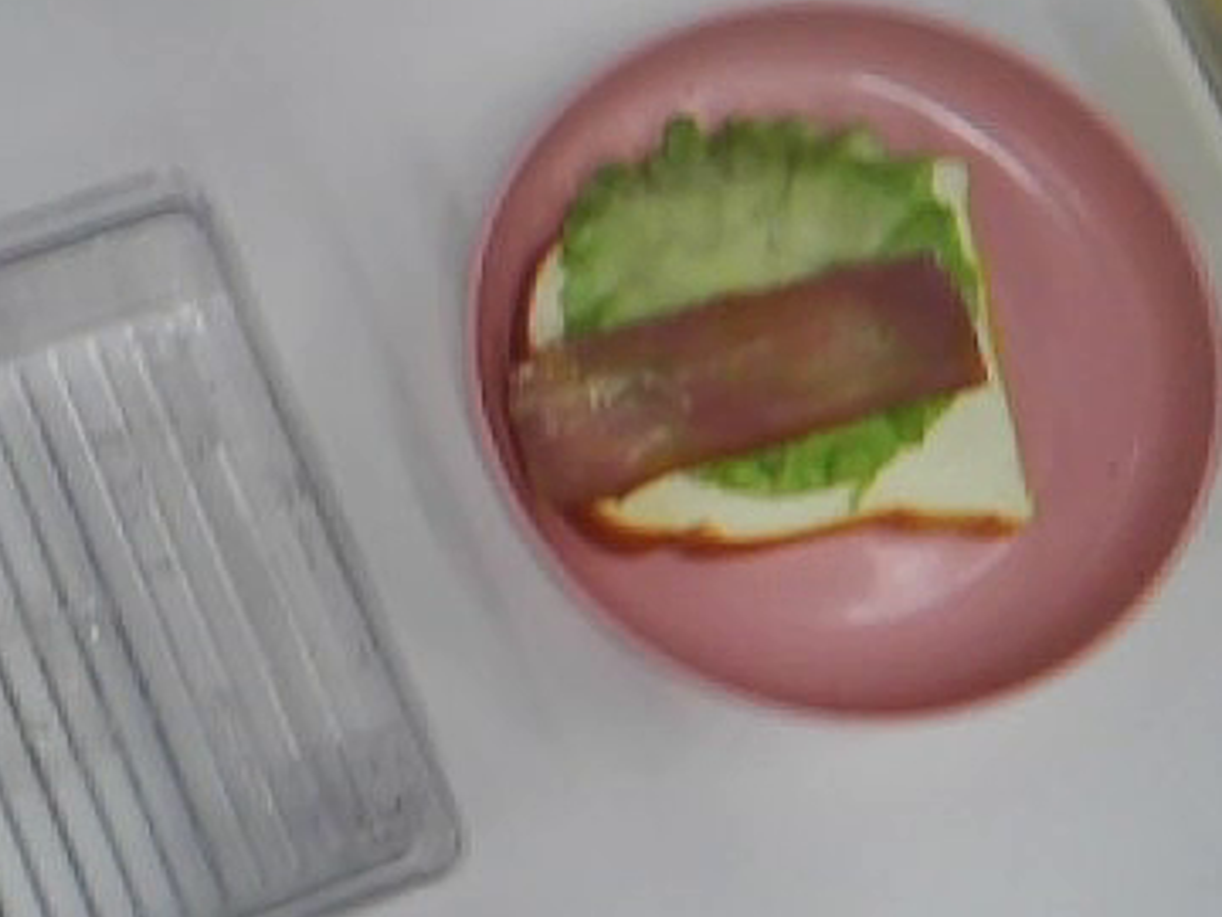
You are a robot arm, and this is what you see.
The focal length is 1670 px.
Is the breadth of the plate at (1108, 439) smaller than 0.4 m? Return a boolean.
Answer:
True
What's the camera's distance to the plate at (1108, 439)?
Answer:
476 mm
